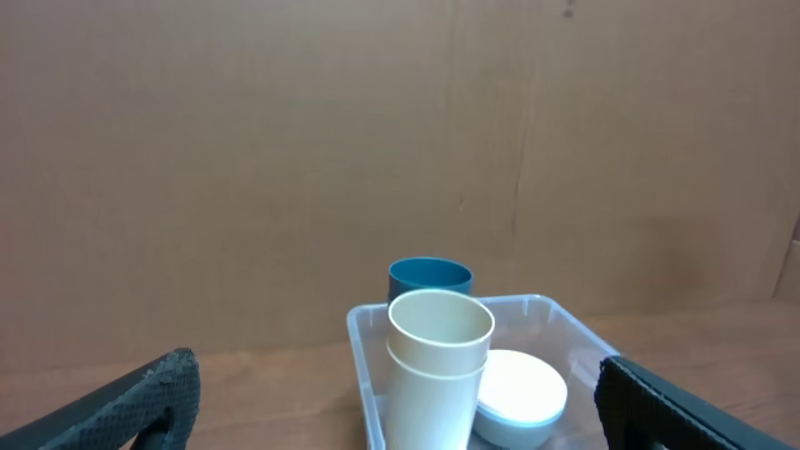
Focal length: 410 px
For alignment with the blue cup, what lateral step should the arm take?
1.0 in right
